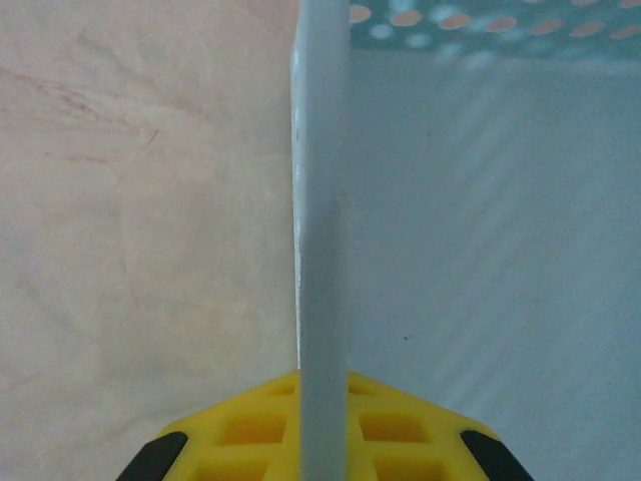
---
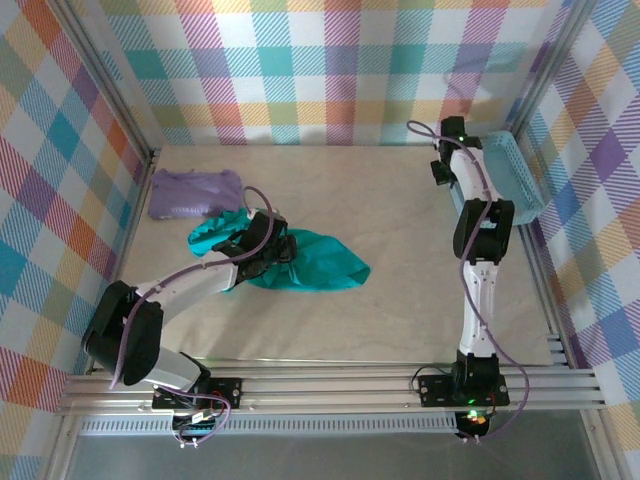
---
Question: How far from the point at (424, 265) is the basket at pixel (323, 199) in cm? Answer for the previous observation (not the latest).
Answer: Approximately 9.8 centimetres.

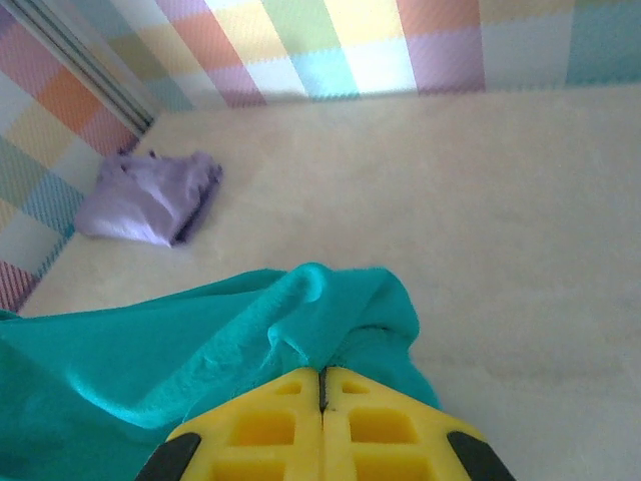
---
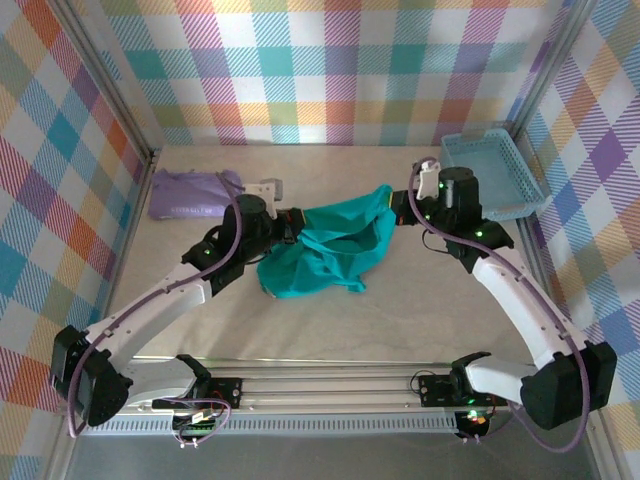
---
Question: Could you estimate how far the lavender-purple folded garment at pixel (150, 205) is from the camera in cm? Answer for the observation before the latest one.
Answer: The depth is 56.6 centimetres.

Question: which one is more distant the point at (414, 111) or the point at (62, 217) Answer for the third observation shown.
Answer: The point at (62, 217) is further away.

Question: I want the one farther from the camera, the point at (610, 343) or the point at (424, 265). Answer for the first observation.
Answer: The farther one is the point at (610, 343).

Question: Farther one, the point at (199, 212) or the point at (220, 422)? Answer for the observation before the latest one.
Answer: It's the point at (199, 212).

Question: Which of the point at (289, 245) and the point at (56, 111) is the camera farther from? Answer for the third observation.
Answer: The point at (56, 111) lies farther out.

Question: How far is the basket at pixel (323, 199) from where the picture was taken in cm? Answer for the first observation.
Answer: Depth: 5.4 centimetres.

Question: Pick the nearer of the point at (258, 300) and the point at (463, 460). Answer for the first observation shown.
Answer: It looks like the point at (463, 460) is nearer.

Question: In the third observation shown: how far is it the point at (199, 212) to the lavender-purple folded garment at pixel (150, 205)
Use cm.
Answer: approx 7.1 centimetres

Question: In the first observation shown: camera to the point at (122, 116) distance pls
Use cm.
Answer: Approximately 11.3 centimetres.

